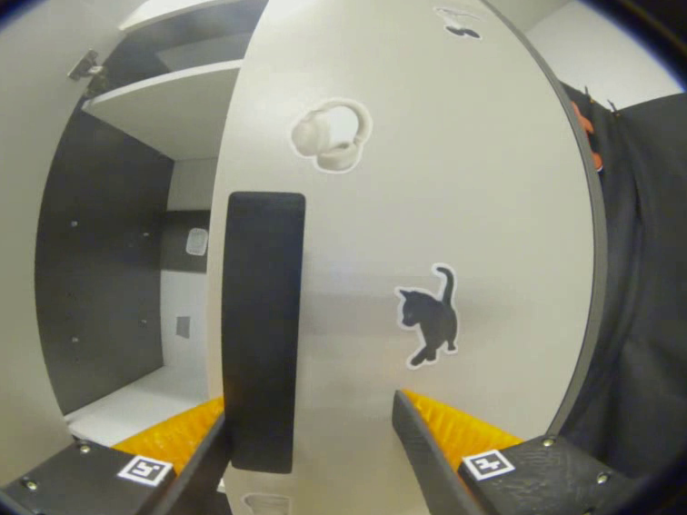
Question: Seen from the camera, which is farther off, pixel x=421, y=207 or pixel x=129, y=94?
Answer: pixel x=129, y=94

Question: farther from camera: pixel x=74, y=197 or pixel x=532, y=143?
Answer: pixel x=74, y=197

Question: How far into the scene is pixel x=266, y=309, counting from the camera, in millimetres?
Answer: about 109 mm

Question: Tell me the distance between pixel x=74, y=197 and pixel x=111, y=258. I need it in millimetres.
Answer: about 121 mm

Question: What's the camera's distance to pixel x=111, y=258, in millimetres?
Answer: about 311 mm

